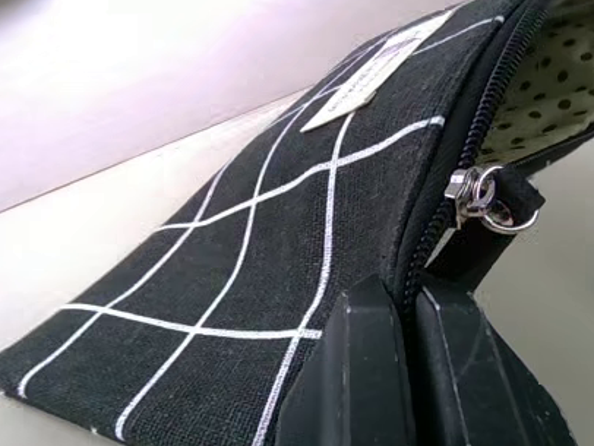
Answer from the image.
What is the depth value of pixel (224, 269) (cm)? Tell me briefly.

About 15.4cm.

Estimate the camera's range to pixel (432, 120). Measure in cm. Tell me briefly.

Maybe 10.8cm.

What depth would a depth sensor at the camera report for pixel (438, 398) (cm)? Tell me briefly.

Estimated at 6.3cm.

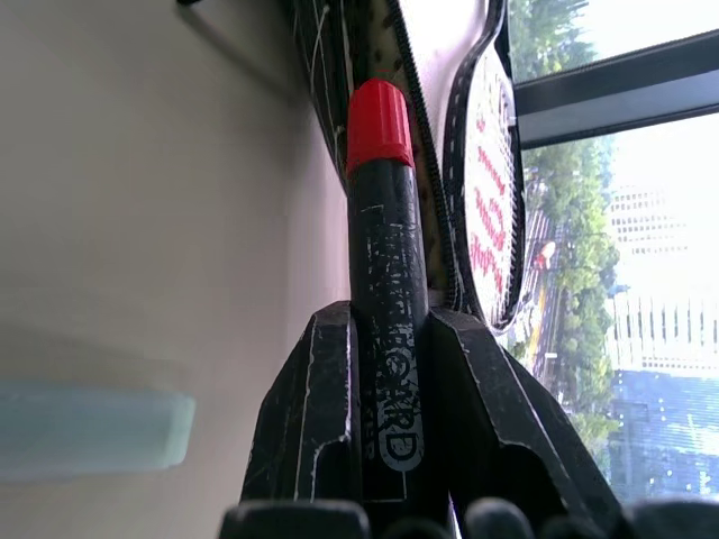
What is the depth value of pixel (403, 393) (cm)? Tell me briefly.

About 7.3cm.

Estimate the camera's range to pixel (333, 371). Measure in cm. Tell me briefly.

Maybe 6.5cm.

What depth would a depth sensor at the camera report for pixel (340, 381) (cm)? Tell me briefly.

Estimated at 6.3cm.

